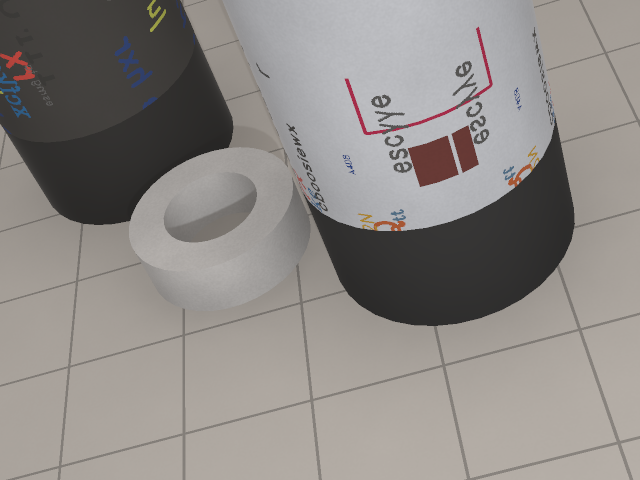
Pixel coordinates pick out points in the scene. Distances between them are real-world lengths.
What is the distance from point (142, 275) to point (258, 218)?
5.2 cm

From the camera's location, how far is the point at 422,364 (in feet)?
1.078

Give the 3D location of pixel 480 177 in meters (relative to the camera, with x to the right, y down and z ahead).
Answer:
(0.041, -0.016, 0.301)

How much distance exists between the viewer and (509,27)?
28.4cm

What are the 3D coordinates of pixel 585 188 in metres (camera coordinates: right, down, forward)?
(0.082, -0.016, 0.358)

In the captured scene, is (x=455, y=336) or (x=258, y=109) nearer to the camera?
(x=455, y=336)

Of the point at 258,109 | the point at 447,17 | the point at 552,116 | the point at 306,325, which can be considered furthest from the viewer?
the point at 258,109

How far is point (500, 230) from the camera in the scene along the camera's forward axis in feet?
1.034

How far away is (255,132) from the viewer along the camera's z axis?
428 millimetres

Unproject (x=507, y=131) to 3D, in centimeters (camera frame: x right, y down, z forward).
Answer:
(4.8, -2.8, 29.8)

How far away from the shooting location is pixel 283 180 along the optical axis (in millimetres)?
373

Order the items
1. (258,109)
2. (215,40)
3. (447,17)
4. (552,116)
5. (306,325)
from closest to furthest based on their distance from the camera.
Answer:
(447,17), (552,116), (306,325), (258,109), (215,40)

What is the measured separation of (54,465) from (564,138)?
7.45 inches

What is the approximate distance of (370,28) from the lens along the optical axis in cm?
26.5

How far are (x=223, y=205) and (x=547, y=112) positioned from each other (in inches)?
5.01

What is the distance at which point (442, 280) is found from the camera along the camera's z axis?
32.3 cm

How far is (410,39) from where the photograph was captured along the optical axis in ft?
0.880

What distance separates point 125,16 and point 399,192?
12.2 cm

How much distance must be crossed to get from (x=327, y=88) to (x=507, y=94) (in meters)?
0.047

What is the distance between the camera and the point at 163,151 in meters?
0.400

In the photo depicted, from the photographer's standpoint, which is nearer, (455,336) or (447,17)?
(447,17)

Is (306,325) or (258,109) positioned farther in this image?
(258,109)

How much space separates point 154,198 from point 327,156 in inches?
4.11
